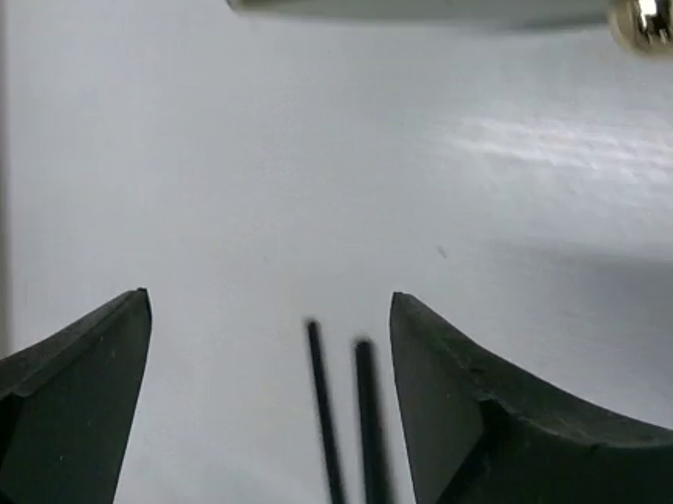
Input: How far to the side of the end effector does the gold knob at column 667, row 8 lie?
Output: Right 8.6 centimetres
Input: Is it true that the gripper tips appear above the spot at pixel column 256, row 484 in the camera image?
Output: Yes
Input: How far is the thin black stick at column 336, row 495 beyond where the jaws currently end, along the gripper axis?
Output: 1.2 centimetres
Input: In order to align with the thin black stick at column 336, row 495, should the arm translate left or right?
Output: Right
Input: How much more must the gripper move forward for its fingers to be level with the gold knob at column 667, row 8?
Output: 3.7 centimetres
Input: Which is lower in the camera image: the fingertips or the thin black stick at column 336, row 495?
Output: The thin black stick at column 336, row 495
